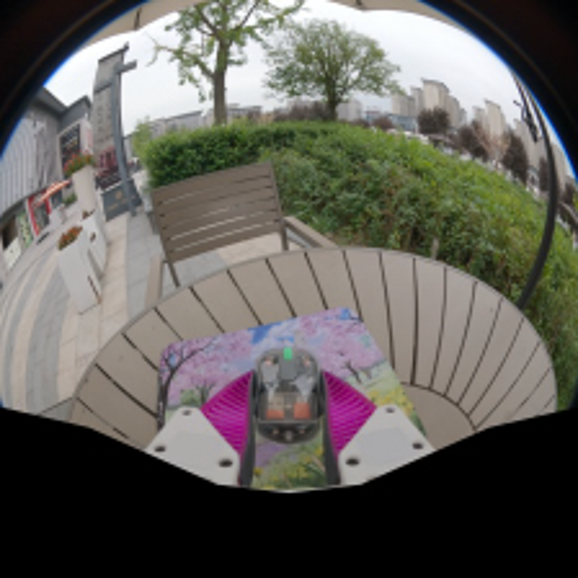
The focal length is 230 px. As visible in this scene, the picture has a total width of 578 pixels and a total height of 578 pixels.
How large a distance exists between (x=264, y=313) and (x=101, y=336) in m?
1.687

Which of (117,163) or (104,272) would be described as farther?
(117,163)

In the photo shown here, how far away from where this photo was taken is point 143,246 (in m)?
2.256

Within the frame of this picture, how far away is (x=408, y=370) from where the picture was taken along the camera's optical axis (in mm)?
231

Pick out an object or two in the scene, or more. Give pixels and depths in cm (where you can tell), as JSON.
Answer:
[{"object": "patterned mat", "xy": [323, 336], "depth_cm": 28.0}, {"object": "mouse", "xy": [290, 393]}, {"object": "round wooden table", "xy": [439, 323], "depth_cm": 27.8}, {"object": "wooden bench", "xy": [220, 212], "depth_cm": 79.9}, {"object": "hedge", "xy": [414, 181], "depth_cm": 145.2}]

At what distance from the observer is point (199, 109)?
332.5cm

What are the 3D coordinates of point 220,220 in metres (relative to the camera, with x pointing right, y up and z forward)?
(-0.260, 0.256, 0.804)

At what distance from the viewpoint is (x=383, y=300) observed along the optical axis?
0.325m

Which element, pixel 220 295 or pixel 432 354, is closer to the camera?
pixel 432 354

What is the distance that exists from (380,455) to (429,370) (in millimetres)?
219

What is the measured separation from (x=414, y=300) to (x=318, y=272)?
0.169m

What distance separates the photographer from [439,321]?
281 millimetres

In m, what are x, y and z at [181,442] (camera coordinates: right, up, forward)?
(-0.044, -0.063, 0.067)

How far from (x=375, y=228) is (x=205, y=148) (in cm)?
252.3

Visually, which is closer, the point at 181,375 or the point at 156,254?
the point at 181,375

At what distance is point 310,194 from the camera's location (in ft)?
7.140

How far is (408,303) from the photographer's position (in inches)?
12.44

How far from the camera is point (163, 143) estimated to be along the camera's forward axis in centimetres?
220.7
